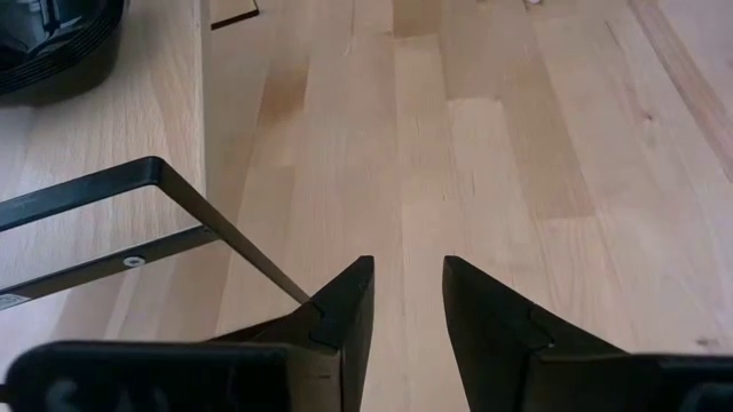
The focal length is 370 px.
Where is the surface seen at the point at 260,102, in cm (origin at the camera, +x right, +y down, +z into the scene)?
(-11.4, -11.2, 38.7)

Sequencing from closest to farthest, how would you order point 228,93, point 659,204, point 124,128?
1. point 124,128
2. point 659,204
3. point 228,93

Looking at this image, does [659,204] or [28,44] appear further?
[659,204]

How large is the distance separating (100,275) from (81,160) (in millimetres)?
57

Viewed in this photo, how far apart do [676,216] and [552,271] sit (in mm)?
97

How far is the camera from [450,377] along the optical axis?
0.232m

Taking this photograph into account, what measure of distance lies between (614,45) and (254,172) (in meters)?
0.356

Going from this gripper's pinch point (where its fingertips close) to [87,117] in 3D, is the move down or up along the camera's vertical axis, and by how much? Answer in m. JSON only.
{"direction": "up", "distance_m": 0.065}

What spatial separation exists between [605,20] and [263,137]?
355 mm

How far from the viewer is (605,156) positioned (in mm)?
289

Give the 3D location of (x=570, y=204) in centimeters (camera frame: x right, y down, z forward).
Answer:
(15.0, -0.4, 27.5)

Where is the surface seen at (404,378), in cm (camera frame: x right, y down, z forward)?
(2.3, 10.8, 23.6)

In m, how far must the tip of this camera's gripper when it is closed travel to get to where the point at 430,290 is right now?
0.159

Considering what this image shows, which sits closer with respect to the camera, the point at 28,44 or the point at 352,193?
the point at 28,44

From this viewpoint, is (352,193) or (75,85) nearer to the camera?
(75,85)

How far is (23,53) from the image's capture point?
0.171m

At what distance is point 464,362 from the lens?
0.086 metres

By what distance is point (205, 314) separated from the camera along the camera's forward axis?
0.281 m

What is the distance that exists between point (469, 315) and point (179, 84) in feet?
0.575

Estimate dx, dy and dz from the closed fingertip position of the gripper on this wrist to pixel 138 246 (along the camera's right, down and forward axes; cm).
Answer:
(-9.7, -0.5, 2.9)

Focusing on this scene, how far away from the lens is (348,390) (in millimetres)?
76

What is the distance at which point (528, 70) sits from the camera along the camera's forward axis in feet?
1.136

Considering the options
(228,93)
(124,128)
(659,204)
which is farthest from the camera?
(228,93)

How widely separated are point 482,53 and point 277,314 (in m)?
0.309

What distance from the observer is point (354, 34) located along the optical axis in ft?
1.366

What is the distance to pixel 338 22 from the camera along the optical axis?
1.417 ft

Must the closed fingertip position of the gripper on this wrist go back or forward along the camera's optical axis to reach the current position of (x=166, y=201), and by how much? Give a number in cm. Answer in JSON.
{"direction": "forward", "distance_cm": 3.7}
